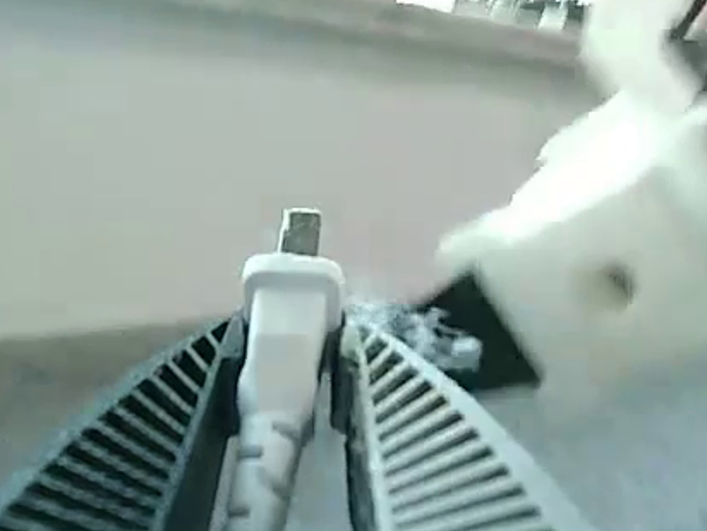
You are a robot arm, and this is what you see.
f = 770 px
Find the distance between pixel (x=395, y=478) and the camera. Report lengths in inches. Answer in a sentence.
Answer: Pixel (x=395, y=478) sits 3.6 inches from the camera.
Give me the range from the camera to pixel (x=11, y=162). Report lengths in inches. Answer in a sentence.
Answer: Pixel (x=11, y=162) lies at roughly 17.8 inches from the camera.
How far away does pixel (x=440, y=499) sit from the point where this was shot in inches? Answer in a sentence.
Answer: From the viewpoint of this photo, pixel (x=440, y=499) is 3.5 inches away.
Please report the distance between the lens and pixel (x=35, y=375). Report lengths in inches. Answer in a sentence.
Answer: From the viewpoint of this photo, pixel (x=35, y=375) is 17.6 inches away.
